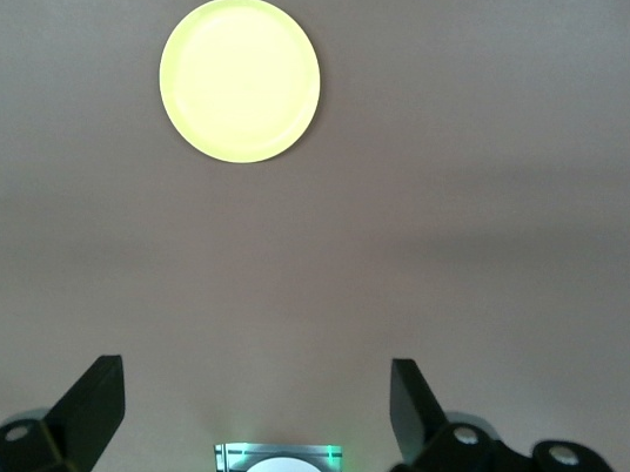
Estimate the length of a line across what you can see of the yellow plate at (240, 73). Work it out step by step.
Real size ≈ 18.5 cm
Edge pixels: (160, 79), (319, 79)
Apparent size = 319 − 160 = 159 px
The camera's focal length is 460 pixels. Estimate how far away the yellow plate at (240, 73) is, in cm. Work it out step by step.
Depth = focal length × real size ÷ apparent size = 460 × 18.5 ÷ 159 = 53.5 cm
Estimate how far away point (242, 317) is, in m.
0.63
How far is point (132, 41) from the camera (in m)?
0.53
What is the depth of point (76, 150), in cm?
57.3
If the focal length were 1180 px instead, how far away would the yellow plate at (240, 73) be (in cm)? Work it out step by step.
Depth = focal length × real size ÷ apparent size = 1180 × 18.5 ÷ 159 = 137.3 cm
